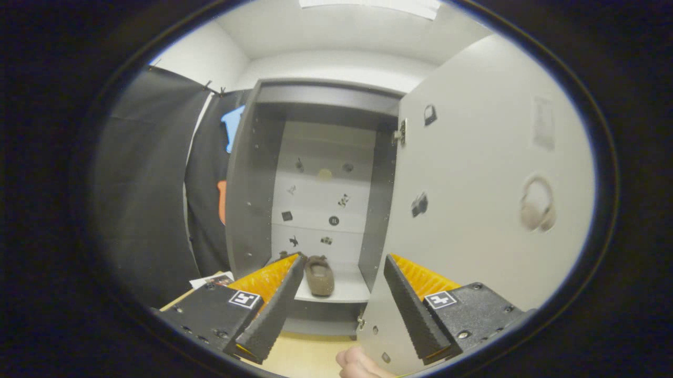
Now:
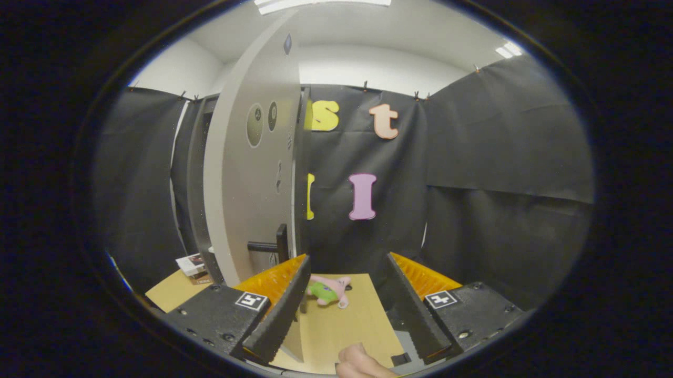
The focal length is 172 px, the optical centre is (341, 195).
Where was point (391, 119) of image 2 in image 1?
hidden
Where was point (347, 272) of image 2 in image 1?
hidden
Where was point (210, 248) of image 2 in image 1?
hidden
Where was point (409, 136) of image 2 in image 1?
hidden
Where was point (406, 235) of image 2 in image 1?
hidden
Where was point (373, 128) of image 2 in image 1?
hidden
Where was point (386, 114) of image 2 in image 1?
hidden
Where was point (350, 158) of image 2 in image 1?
hidden
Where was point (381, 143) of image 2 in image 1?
hidden
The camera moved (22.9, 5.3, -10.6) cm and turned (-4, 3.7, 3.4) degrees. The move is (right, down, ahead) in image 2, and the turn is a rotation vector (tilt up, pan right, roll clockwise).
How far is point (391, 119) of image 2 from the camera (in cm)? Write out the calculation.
Same point in image 1: hidden, so can't triangulate
Estimated depth ≈ 89.8 cm
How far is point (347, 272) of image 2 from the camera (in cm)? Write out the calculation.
Same point in image 1: hidden, so can't triangulate
Estimated depth ≈ 101.8 cm
